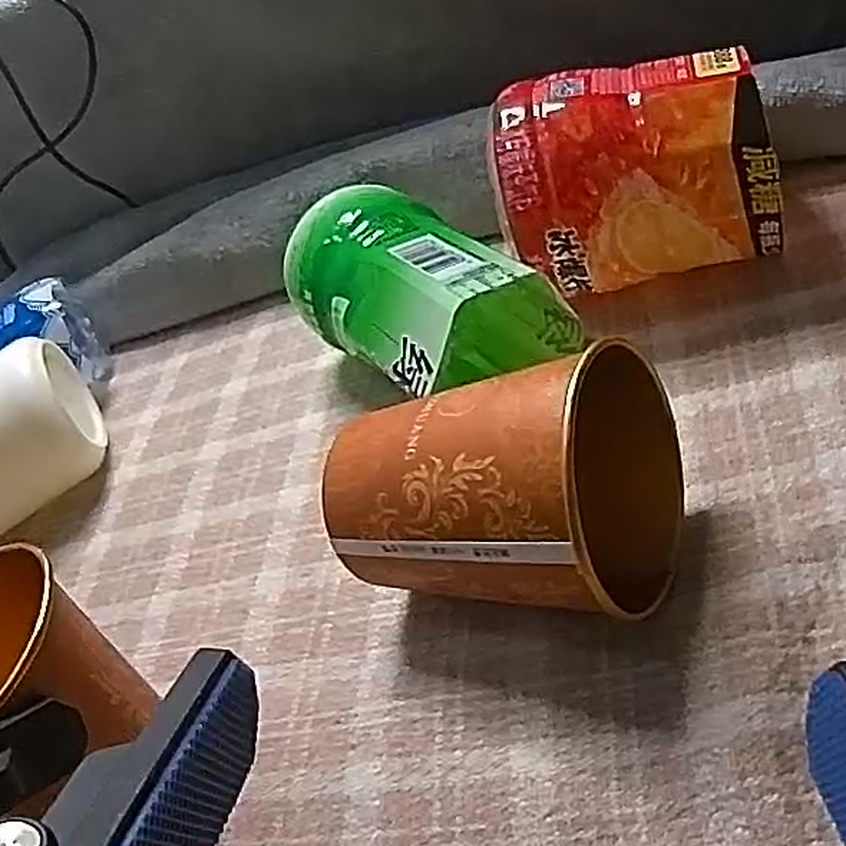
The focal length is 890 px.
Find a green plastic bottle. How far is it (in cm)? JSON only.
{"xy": [379, 271], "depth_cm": 29.5}
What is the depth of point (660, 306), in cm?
32.7
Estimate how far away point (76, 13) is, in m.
0.365
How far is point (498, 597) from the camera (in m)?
0.229
